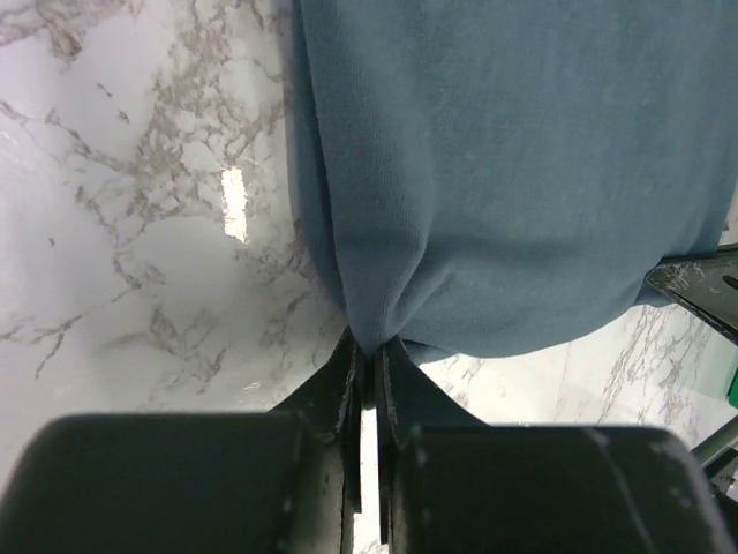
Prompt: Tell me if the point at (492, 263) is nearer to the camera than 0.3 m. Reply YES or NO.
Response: YES.

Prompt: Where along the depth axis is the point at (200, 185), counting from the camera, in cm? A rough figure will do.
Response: ~11 cm.

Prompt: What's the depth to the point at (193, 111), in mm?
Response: ~105 mm.

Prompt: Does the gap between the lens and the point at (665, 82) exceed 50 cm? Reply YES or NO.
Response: NO.

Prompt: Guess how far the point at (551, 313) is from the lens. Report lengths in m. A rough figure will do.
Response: ~0.19 m.

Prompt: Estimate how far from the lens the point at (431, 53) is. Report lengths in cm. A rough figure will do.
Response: ~13 cm.

